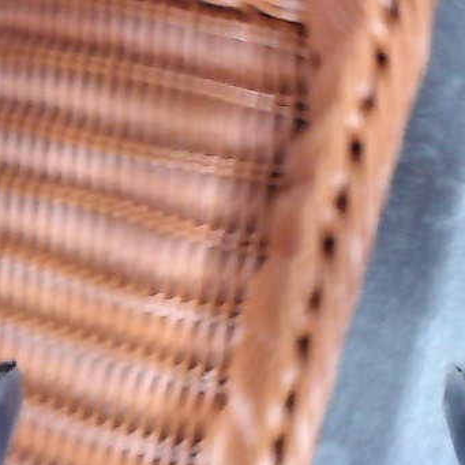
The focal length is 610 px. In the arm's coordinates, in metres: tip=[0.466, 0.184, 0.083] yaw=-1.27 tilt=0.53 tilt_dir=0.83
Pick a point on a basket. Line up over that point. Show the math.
Basket: pixel (74, 236)
Going straight down, the gripper lands at: (252, 375)
Offset right in the picture: about -0.076 m
Offset up in the picture: about 0.038 m
Picture right, in the arm's axes = (cos(yaw), sin(yaw)) = (cos(-1.27), sin(-1.27)) = (0.296, -0.955)
Picture up, in the arm's axes = (-sin(yaw), cos(yaw)) = (0.955, 0.296)
Move = offset right * picture right + offset up * picture up = -0.076 * (0.296, -0.955) + 0.038 * (0.955, 0.296) = (0.014, 0.084) m
Goal = tip + move = (0.466, 0.184) + (0.014, 0.084) = (0.480, 0.268) m
Length of the move = sqrt(0.014^2 + 0.084^2) = 0.085 m
Lined up before the move (within 0.02 m)? 0.085 >= 0.02, so no
